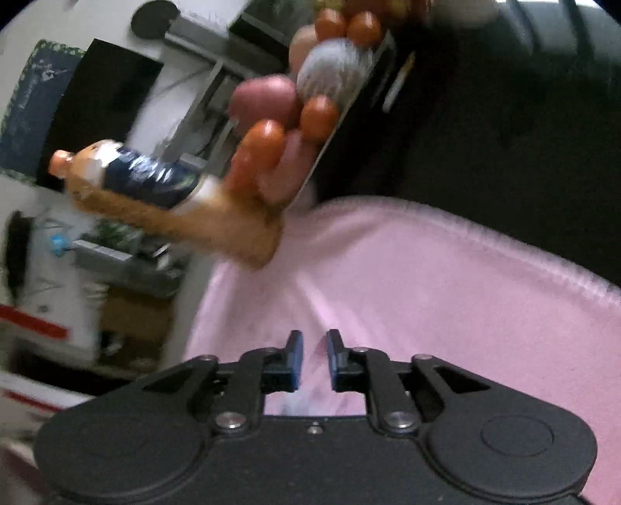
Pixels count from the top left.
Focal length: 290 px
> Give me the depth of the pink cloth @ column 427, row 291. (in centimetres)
The depth is 16.8 centimetres.
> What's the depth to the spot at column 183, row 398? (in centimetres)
6.2 centimetres from the camera.
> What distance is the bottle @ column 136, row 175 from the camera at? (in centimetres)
I'd estimate 22.8 centimetres.
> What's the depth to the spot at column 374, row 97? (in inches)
The depth is 9.4 inches.
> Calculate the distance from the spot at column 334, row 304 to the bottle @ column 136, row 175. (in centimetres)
That's roughly 22.0 centimetres.
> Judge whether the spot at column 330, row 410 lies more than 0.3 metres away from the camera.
No
